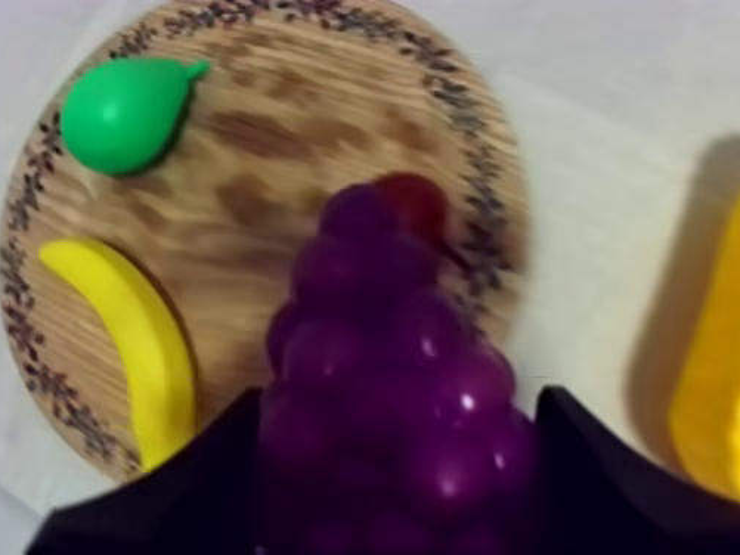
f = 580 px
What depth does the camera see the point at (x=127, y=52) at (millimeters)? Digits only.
313
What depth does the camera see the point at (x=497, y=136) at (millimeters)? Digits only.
293
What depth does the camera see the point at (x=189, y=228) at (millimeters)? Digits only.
301
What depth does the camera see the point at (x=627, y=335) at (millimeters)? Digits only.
287
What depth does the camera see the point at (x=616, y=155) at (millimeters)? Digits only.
302
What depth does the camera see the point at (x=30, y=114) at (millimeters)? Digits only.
318
